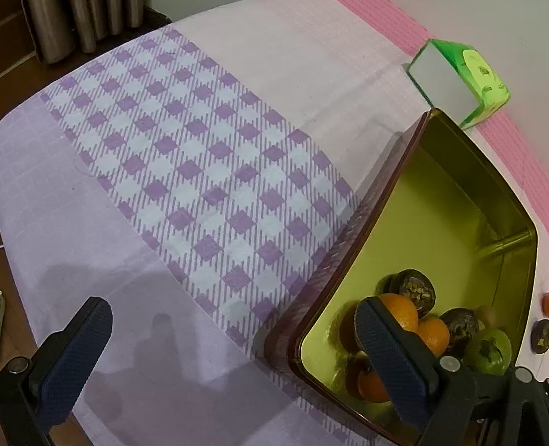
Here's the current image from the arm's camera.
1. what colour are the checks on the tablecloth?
the checks are purple and white.
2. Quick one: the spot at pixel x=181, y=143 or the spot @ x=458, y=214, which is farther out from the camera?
spot @ x=458, y=214
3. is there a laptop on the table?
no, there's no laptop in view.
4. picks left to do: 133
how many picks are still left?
there are 133 picks left.
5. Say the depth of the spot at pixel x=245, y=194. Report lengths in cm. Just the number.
19.9
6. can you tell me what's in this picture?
a dark-rimmed container with an olive-coloured inside holds some round, fruit-like items on a checked tablecloth, with a green and white box nearby and black gripper fingers at the bottom edge.
